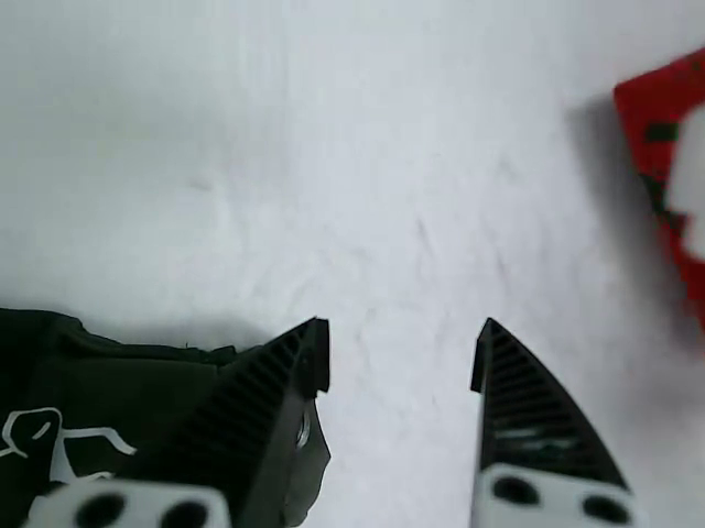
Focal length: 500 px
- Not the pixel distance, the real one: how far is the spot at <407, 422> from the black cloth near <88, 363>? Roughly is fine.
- 142 millimetres.
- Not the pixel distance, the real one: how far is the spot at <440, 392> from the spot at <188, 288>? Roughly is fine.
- 124 millimetres.
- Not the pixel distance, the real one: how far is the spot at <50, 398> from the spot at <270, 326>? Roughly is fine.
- 95 millimetres.
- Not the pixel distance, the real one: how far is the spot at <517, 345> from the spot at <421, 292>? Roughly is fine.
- 108 millimetres.
